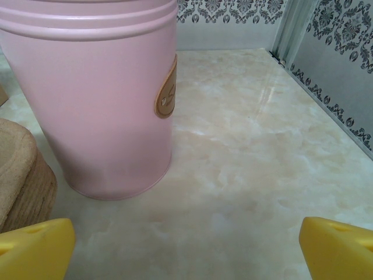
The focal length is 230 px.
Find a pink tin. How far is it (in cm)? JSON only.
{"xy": [99, 99], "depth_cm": 12.5}
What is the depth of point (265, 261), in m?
0.168
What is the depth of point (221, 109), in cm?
29.6
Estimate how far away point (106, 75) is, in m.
0.116
